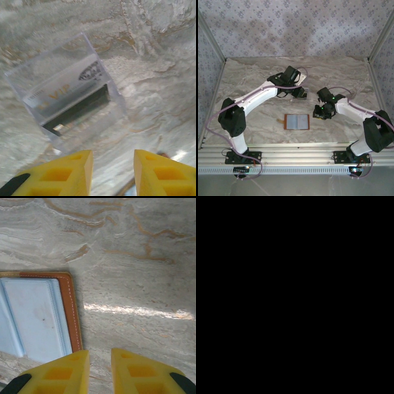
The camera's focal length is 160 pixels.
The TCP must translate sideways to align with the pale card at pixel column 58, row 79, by 6.2cm left.
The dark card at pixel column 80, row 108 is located 11.8cm from the end effector's fingertips.
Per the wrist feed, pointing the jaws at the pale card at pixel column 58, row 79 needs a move up.
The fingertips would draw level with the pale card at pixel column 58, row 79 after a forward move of 10.3cm.
